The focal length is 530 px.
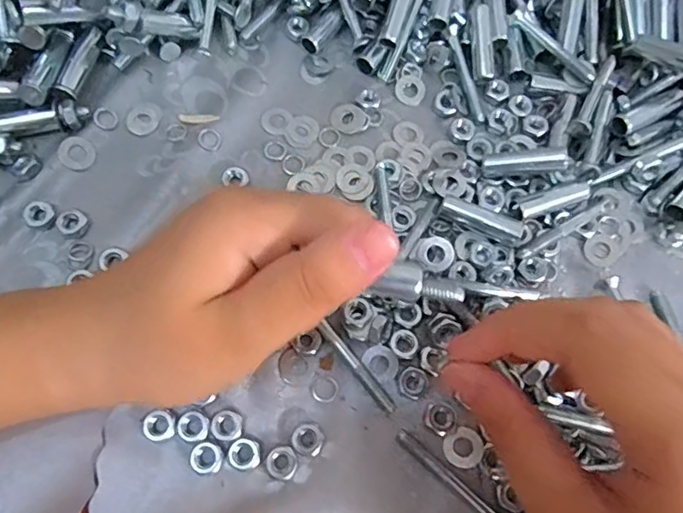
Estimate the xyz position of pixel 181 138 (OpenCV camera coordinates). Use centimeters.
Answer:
(-8.2, -6.0, 27.0)

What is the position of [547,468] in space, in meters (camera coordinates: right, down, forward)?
(0.060, 0.062, 0.158)

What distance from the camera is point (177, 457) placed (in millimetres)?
220

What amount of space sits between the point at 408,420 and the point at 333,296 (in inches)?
4.27

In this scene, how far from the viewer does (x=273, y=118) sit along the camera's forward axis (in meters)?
0.28

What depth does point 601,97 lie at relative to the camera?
282 millimetres

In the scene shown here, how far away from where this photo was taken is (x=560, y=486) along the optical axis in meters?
0.15

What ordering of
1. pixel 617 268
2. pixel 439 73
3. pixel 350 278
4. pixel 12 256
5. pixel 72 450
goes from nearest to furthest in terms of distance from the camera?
pixel 350 278 → pixel 72 450 → pixel 12 256 → pixel 617 268 → pixel 439 73

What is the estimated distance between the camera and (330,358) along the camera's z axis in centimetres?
24.1

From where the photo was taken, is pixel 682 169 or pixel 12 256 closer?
pixel 12 256

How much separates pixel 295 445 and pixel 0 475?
4.76 inches

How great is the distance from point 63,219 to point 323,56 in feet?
0.53

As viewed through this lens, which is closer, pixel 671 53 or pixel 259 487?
pixel 259 487

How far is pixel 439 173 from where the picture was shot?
0.893 ft

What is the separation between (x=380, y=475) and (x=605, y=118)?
0.21 meters

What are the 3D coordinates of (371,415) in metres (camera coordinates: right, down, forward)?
(0.013, 0.069, 0.233)

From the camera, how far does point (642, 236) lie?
275 mm

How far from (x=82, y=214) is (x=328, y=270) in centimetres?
16.0

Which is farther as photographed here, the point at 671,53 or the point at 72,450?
the point at 671,53

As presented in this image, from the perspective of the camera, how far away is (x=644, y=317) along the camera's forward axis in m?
0.17

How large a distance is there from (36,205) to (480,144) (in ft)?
0.72

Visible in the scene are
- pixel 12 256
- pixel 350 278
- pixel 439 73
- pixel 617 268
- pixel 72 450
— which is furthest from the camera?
pixel 439 73

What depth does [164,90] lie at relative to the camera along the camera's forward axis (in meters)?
0.28
